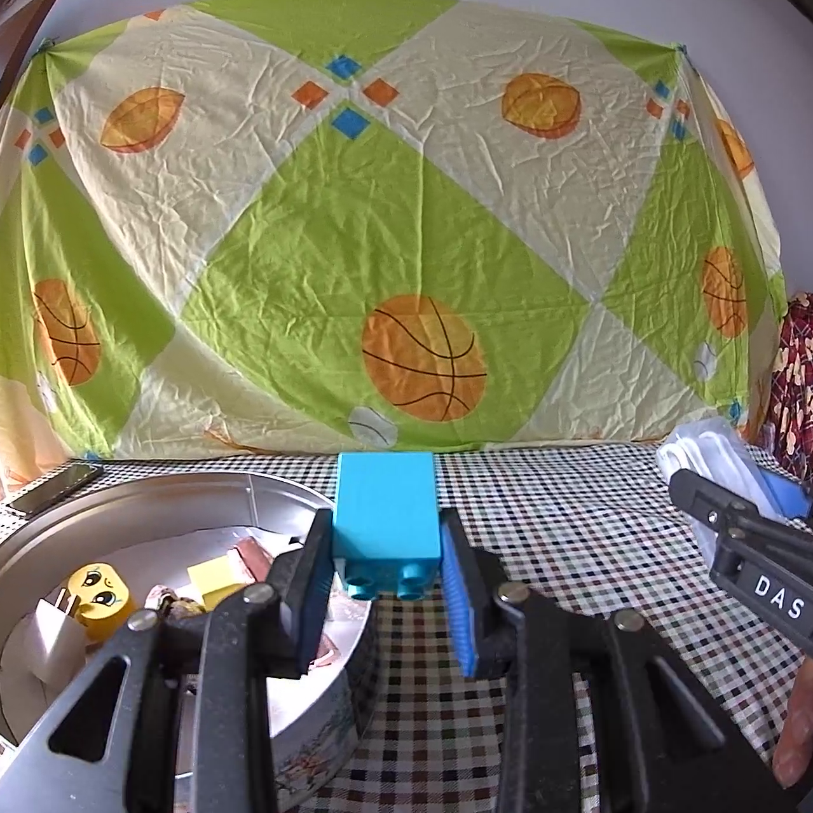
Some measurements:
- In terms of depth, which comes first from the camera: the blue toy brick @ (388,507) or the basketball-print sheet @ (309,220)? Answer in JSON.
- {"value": "blue toy brick"}
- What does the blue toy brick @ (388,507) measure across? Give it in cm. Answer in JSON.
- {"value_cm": 3.0}
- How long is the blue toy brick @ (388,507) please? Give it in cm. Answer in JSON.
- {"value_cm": 4.3}
